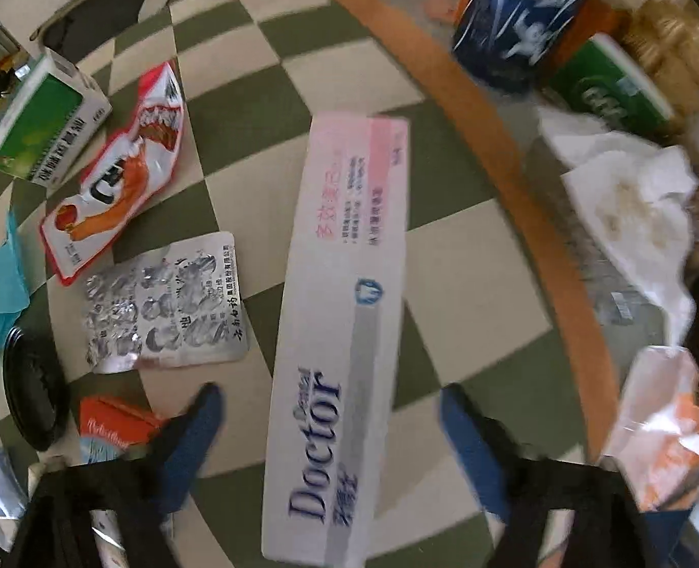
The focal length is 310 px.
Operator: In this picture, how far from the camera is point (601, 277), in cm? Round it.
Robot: 14
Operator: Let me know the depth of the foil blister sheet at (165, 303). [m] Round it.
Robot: 0.14
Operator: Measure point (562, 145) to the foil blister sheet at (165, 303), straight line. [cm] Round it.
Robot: 22
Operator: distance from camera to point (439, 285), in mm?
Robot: 143
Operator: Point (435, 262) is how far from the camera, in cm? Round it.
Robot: 15
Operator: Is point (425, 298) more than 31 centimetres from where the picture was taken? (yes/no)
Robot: No
